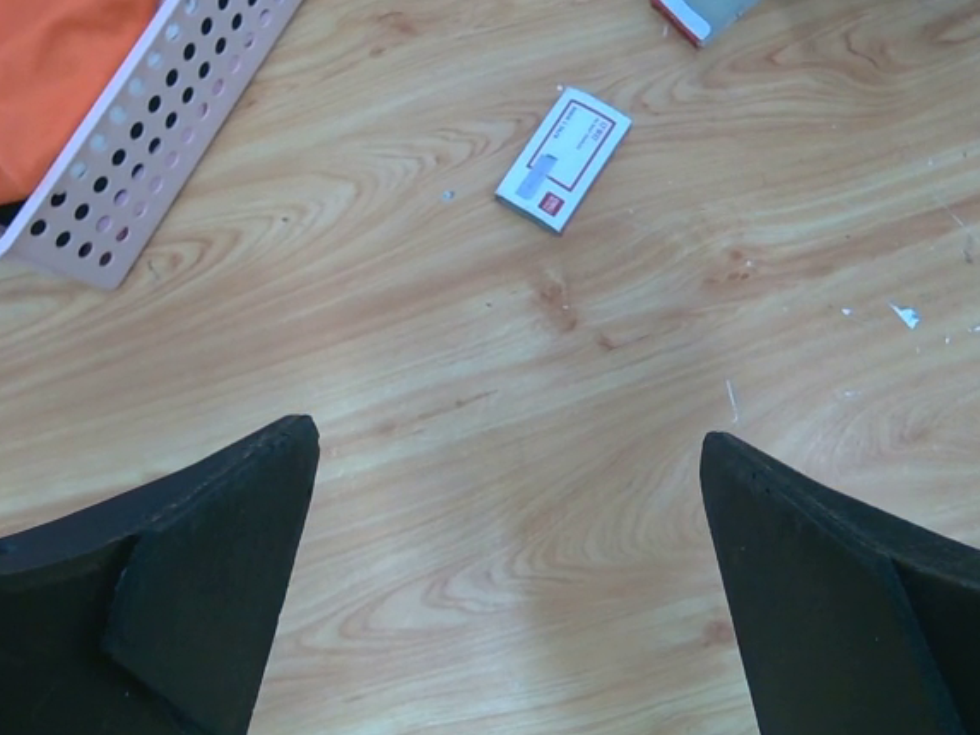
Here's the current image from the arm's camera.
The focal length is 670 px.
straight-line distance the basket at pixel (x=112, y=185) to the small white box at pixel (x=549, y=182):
206 millimetres
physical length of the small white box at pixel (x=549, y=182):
69 millimetres
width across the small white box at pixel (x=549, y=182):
37 millimetres
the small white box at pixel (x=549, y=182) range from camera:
329 millimetres
